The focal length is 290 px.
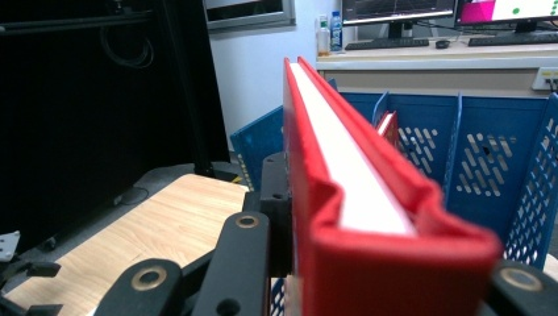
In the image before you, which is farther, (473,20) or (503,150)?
(473,20)

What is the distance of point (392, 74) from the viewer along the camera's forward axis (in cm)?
138.9

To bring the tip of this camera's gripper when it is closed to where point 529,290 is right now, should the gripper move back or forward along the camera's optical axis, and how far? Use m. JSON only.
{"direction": "back", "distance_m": 0.055}

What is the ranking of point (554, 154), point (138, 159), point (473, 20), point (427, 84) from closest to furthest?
1. point (554, 154)
2. point (427, 84)
3. point (473, 20)
4. point (138, 159)

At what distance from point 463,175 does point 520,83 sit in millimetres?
1143

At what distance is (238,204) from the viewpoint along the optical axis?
653mm

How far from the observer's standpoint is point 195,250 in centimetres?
53.7

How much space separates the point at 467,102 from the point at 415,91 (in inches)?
45.67

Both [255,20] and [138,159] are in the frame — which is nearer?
[255,20]

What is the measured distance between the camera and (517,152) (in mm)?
335

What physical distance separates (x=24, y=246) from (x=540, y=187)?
5.994 ft

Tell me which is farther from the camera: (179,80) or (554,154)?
(179,80)

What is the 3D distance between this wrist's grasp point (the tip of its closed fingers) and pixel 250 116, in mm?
1847

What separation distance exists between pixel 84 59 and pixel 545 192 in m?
1.672

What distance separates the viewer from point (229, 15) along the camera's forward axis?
1661mm

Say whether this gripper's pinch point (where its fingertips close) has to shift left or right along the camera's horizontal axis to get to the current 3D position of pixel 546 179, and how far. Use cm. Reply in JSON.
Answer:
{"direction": "right", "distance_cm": 25.2}

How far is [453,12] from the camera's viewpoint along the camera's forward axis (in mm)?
1503

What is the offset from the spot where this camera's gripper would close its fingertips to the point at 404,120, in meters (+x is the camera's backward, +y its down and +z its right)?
(-0.272, -0.057, 0.162)

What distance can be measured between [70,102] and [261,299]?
64.75 inches

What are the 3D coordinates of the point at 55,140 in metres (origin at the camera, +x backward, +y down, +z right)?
(-1.333, -0.084, -1.044)

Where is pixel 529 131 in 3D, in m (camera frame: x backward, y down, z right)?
(-0.320, -0.031, 0.285)

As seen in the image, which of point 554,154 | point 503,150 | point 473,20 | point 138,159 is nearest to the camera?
point 554,154

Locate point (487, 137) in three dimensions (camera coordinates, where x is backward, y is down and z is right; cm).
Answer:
(-34.4, -2.5, 25.4)

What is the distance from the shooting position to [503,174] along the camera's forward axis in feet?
1.157

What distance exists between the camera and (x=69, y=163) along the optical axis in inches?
55.54

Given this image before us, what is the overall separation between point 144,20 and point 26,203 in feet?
3.389

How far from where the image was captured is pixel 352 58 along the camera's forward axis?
1456mm
